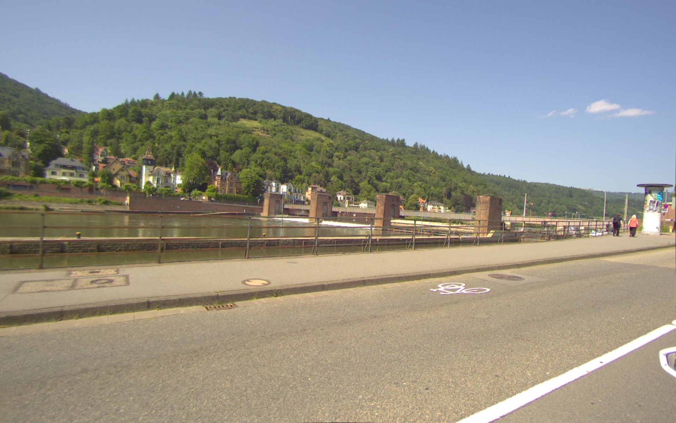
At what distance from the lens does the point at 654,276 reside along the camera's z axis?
900 centimetres

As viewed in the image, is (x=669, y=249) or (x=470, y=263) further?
(x=669, y=249)

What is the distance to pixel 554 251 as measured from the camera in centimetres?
1331

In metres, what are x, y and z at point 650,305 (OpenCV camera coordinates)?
(5.38, 1.52, 6.02)

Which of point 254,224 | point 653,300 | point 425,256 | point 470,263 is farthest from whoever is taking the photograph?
point 425,256

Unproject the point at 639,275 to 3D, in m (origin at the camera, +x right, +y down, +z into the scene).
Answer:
(7.97, 1.57, 9.25)

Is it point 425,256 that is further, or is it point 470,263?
point 425,256

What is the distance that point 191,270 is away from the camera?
7.01 metres

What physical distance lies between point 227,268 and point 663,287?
31.3 ft

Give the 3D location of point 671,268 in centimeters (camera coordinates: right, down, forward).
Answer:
(1011, 160, 1059)

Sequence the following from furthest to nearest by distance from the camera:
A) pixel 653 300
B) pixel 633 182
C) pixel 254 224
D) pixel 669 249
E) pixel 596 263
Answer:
1. pixel 633 182
2. pixel 669 249
3. pixel 596 263
4. pixel 254 224
5. pixel 653 300

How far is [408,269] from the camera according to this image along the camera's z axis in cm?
834

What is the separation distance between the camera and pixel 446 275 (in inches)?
334

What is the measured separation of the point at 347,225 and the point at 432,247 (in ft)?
11.4

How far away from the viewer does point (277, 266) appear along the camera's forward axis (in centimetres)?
783

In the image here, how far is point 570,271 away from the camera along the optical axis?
9518mm

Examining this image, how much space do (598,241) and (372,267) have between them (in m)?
16.1

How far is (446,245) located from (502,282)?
17.2ft

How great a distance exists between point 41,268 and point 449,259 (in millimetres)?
9435

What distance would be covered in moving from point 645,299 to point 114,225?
1047 cm

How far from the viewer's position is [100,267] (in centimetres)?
686

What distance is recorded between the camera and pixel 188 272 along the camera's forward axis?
678 centimetres
